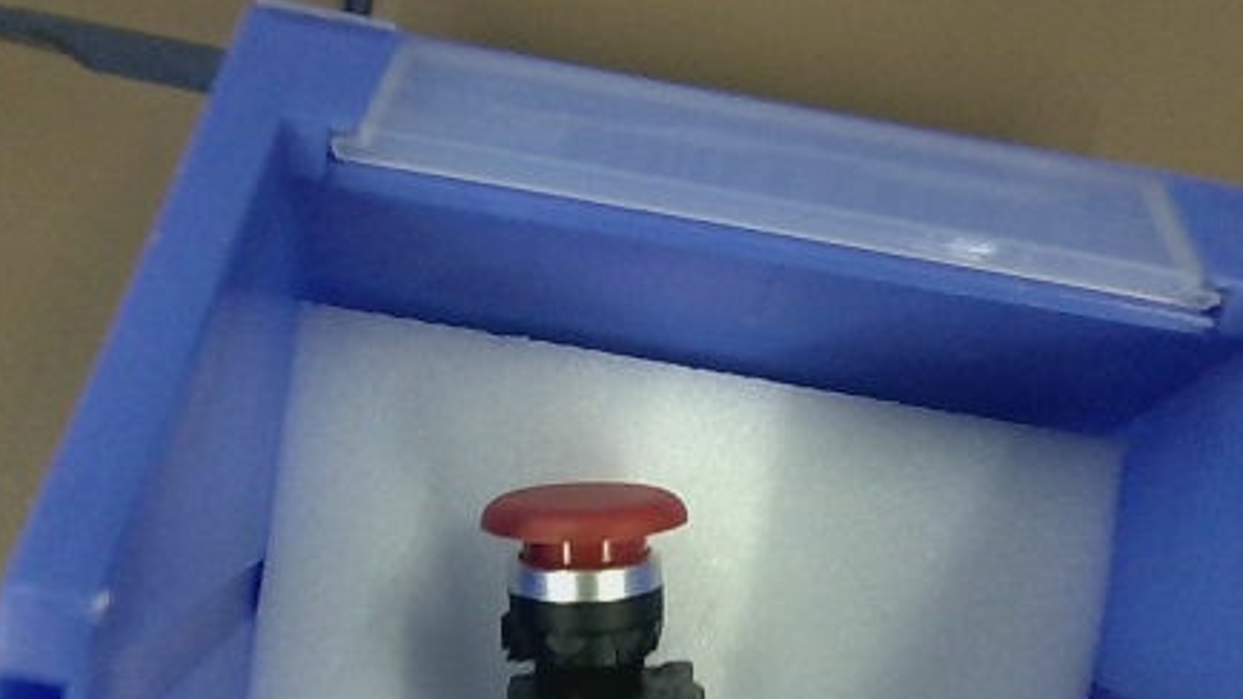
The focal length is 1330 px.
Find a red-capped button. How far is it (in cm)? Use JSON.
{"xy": [574, 525], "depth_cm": 23.9}
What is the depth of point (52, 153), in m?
0.284
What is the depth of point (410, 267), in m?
0.250
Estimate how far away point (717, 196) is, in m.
0.232
